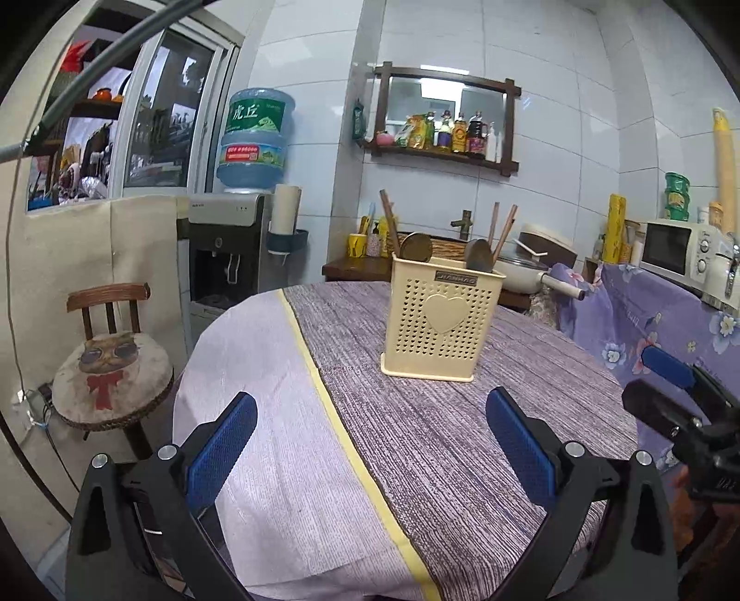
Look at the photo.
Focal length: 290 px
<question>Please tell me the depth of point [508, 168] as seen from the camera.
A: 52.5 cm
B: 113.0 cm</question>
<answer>B</answer>
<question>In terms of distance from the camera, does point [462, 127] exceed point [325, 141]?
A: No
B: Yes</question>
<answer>B</answer>
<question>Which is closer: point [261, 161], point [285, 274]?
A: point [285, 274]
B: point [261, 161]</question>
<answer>B</answer>
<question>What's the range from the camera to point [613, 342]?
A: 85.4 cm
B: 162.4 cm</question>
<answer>A</answer>
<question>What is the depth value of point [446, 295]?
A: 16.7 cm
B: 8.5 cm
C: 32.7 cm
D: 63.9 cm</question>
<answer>C</answer>
